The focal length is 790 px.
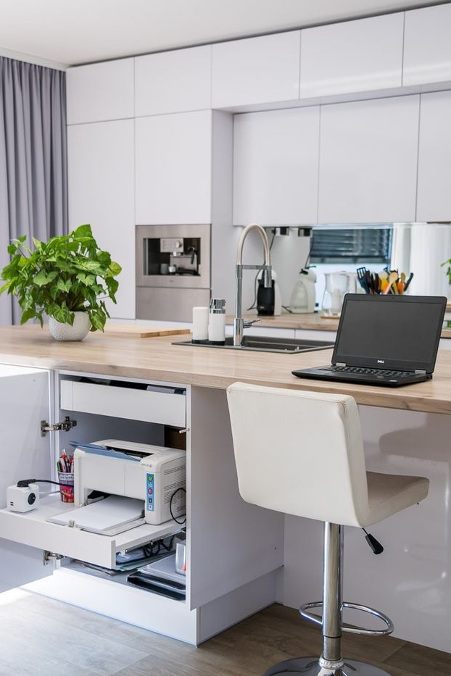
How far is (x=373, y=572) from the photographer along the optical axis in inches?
98.3

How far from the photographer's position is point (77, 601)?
275 cm

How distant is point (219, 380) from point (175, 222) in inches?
109

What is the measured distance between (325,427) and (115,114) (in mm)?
3660

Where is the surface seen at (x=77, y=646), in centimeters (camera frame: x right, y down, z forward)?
(-46, 96, 245)

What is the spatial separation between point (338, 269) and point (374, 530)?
2.54 m

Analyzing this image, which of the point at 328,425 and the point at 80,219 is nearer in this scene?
the point at 328,425

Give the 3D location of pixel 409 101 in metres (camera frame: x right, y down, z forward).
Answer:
(0.94, -1.20, 4.04)

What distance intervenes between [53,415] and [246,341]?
2.77ft

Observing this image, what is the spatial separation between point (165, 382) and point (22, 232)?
308 cm

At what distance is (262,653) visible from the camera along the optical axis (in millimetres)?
2408

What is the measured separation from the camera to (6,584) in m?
2.56

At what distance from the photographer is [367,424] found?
8.09 ft

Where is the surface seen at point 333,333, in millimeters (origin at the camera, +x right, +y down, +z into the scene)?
(560, -23, 4117)

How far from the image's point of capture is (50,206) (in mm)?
5226

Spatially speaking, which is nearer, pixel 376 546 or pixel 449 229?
pixel 376 546

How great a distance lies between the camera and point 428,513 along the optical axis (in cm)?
238

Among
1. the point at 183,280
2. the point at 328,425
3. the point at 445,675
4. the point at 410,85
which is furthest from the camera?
the point at 183,280

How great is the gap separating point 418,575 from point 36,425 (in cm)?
132

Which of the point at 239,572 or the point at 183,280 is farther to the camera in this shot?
the point at 183,280

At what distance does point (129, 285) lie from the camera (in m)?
5.00

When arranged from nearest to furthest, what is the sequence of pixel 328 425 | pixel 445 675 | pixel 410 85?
pixel 328 425 < pixel 445 675 < pixel 410 85

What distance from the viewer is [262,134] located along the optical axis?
181 inches
